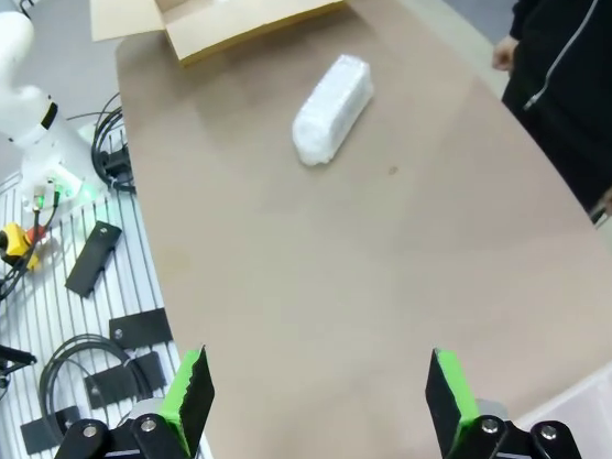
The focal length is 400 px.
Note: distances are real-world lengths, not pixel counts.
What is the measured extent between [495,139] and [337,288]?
1.115 ft

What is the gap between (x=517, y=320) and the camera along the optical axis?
0.439m

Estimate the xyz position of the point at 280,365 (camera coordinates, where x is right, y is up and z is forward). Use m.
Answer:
(-0.030, -0.159, 0.446)

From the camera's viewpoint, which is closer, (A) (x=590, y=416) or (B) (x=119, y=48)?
(A) (x=590, y=416)

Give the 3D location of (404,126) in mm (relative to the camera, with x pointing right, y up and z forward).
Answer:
(149, 157, 581)

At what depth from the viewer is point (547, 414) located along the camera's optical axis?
381 millimetres

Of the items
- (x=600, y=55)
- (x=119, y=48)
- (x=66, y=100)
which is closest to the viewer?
(x=600, y=55)

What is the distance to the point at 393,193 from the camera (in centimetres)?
53.2

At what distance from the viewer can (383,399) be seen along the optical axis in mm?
418

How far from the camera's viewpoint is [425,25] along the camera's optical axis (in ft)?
2.264

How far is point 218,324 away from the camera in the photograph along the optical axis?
47.6 centimetres

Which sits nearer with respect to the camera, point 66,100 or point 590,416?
point 590,416

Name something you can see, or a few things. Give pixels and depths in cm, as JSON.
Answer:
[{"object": "box", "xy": [221, 15], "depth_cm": 59.0}]

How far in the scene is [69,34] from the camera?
7.955ft

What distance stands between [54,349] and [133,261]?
0.234 meters

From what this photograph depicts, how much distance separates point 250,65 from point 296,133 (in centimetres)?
25.1

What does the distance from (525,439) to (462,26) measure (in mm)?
2366

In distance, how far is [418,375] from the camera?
42.5cm
